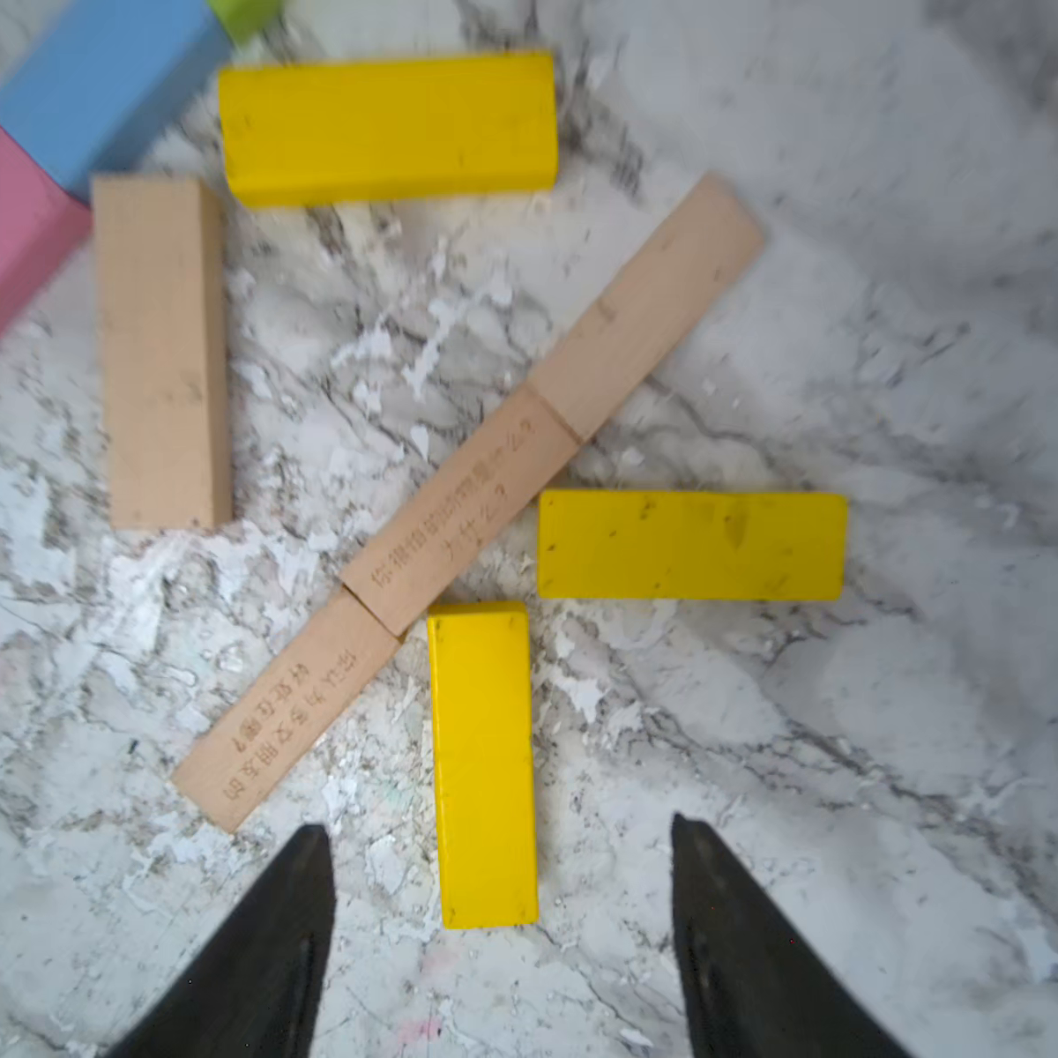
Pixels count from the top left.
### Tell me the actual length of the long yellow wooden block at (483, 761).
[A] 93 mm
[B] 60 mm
A

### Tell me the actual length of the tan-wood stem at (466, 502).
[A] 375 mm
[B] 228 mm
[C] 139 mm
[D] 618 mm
B

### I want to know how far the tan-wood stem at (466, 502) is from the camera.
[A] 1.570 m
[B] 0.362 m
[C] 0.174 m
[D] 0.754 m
C

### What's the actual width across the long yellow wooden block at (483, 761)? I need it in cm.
3.0 cm

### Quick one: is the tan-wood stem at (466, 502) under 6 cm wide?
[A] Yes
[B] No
A

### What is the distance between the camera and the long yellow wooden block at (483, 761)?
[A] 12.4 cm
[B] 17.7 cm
B

